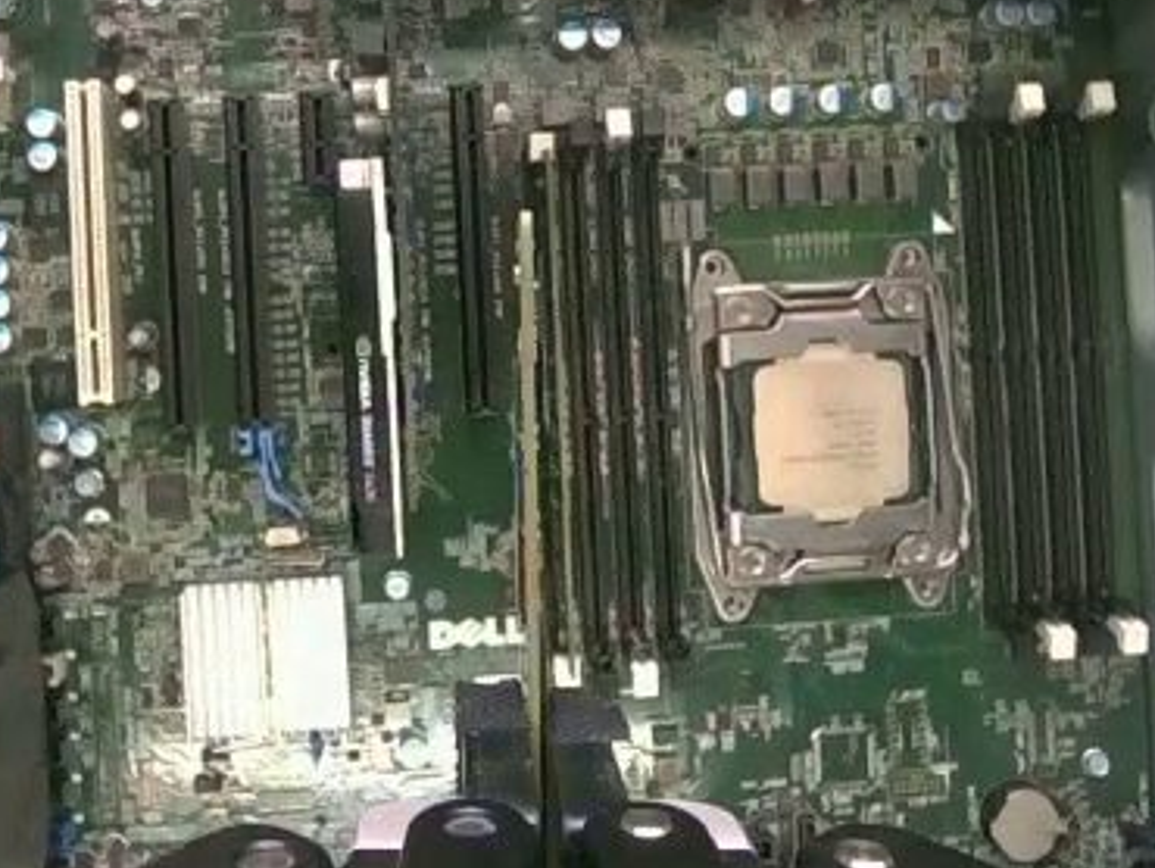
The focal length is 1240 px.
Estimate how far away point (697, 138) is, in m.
0.35
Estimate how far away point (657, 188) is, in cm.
34.6
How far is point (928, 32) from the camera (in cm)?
35.2
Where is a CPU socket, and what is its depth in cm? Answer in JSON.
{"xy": [822, 404], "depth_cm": 34.1}
